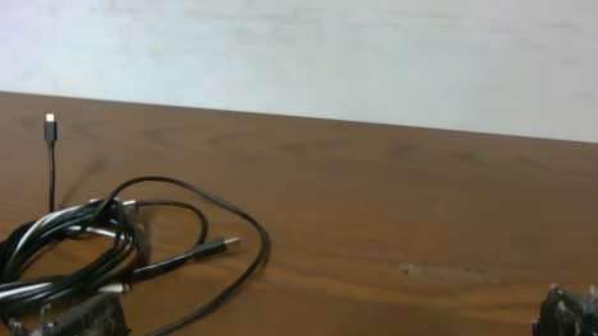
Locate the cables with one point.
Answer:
[85,243]

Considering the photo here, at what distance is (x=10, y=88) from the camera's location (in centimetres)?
73.0

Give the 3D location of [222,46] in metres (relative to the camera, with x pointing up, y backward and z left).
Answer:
(0.175, -0.611, 0.110)

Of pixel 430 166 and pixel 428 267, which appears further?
pixel 430 166

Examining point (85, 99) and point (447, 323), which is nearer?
point (447, 323)

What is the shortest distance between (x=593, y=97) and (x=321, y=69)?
370 mm

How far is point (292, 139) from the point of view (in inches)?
22.32

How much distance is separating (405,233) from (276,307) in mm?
146

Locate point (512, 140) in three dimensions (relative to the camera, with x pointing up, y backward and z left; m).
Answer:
(0.038, -0.560, -0.298)

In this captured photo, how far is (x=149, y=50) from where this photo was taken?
640mm

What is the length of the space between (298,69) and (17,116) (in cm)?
42.7

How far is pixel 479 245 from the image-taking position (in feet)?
1.210

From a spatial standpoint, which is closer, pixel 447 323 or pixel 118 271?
pixel 447 323

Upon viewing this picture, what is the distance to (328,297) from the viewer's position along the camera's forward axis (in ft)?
1.046

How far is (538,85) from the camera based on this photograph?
53.9 cm

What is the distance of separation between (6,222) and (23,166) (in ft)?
0.398

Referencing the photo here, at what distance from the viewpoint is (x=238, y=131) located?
58.8cm

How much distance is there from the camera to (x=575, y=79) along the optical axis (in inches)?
20.65
